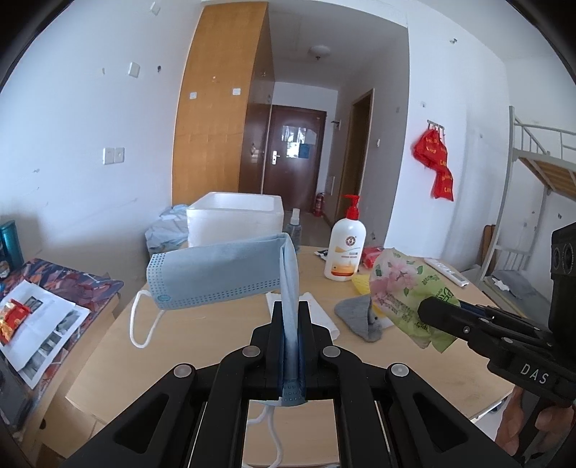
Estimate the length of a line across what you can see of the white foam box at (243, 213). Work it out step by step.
Actual span ~ 17.3 cm
Edge pixels: (187, 221), (282, 208)
Apparent span = sqrt((282 - 187)**2 + (221 - 208)**2) = 96 px
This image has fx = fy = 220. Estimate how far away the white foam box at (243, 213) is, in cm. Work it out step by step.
Depth = focal length * actual span / apparent span = 220 * 17.3 / 96 = 39.6 cm
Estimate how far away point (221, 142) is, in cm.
151.9
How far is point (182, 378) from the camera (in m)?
0.062
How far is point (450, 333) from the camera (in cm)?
10.7
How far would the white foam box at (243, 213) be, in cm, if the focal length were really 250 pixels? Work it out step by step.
Depth = focal length * actual span / apparent span = 250 * 17.3 / 96 = 45.1 cm
